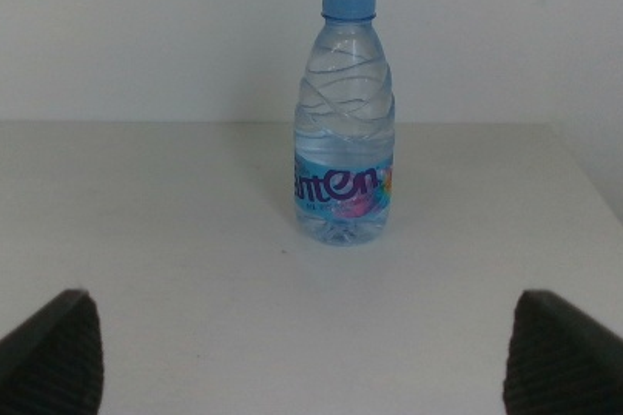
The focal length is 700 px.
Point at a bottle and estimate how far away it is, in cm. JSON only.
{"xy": [344, 110], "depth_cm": 42.6}
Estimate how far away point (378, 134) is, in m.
0.434
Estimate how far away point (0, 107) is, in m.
0.658
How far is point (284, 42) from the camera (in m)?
0.618
